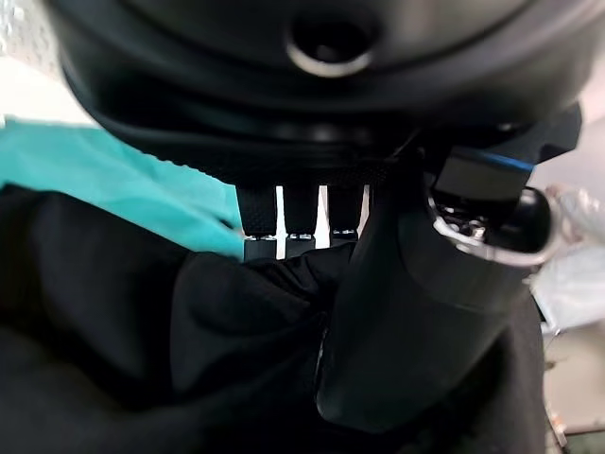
Does the camera see the point at (246, 71) from a shorter distance than the point at (249, 198)?
1: No 2: Yes
Answer: 2
Tell me the distance from the viewpoint to the point at (406, 276).
1: 11.9 centimetres 2: 3.5 centimetres 3: 21.9 centimetres 4: 6.4 centimetres
Answer: 4
Compute the depth of the point at (415, 253) in camera coordinates.
1: 6.2 centimetres 2: 1.4 centimetres 3: 3.0 centimetres
Answer: 1
What's the camera's distance to the point at (446, 30)?
1: 1.1 centimetres 2: 2.1 centimetres 3: 4.0 centimetres
Answer: 3
Roughly how far is the point at (406, 276) from the point at (488, 50) in the actual scene?
1: 4.3 centimetres 2: 6.1 centimetres
Answer: 1
Length of the straight line joining the point at (446, 30) and the point at (415, 253)?
1: 37.3 centimetres 2: 8.3 centimetres 3: 3.9 centimetres 4: 17.6 centimetres
Answer: 3
Quick check: how far is the point at (361, 113) from the point at (249, 198)?
1: 4.0 centimetres 2: 14.9 centimetres 3: 7.7 centimetres 4: 2.1 centimetres
Answer: 3
Does the point at (488, 50) fall at a range of less than 10 centimetres from the camera?
1: No 2: Yes
Answer: 2
